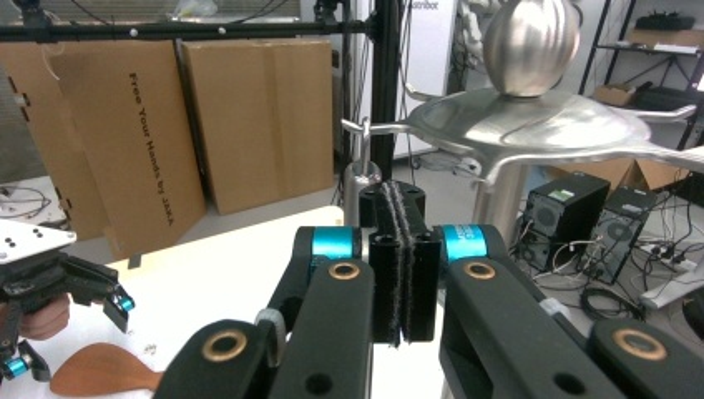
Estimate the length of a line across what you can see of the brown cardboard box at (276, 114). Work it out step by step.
True size ≈ 74.1 cm
Edge pixels: (200, 129), (331, 104)
Apparent size = √((331 - 200)² + (129 - 104)²) = 133 px
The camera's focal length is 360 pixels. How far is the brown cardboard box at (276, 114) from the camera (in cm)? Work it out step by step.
Depth = focal length × true size / apparent size = 360 × 74.1 / 133 = 200.6 cm
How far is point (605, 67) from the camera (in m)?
2.730
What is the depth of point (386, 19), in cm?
133.1
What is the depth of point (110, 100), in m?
1.307
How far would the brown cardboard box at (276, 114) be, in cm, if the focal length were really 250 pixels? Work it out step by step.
Depth = focal length × true size / apparent size = 250 × 74.1 / 133 = 139.3 cm
